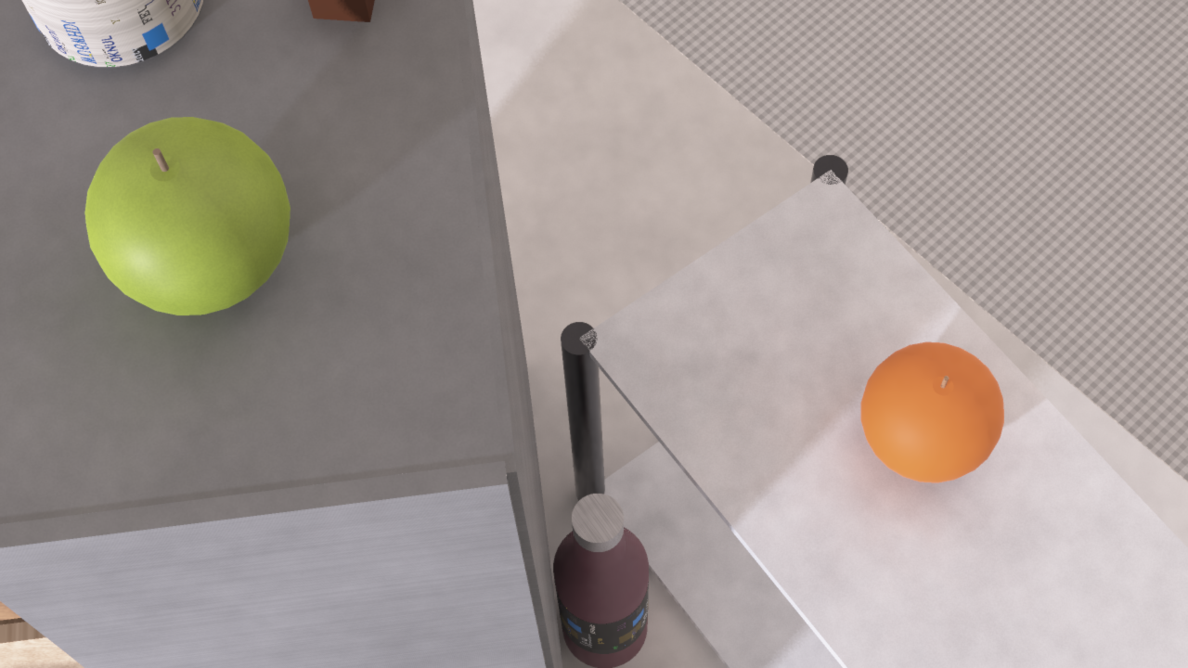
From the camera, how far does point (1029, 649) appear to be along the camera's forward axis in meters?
0.848

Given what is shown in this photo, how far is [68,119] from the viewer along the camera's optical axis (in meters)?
0.602

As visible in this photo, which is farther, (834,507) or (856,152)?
(856,152)

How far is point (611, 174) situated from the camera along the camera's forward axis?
128.7 centimetres

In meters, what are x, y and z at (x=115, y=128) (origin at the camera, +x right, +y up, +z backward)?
(-0.179, 0.077, -0.600)

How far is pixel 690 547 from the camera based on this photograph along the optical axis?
1.142 metres

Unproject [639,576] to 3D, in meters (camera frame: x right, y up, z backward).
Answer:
(0.028, -0.150, -0.986)

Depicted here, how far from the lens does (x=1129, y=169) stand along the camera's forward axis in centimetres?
201.1

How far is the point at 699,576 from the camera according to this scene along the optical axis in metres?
1.133

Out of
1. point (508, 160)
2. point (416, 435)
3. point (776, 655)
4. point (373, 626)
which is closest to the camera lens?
point (416, 435)

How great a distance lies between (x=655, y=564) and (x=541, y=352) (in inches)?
7.51

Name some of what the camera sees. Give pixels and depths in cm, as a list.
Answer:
- bottle [601, 584]: 96.8 cm

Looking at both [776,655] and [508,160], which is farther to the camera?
[508,160]

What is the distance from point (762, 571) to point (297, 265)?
63.4 cm

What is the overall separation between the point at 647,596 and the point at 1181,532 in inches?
15.85

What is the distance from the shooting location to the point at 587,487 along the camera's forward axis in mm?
1129

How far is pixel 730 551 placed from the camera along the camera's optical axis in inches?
44.89

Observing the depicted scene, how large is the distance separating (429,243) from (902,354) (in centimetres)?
36.5
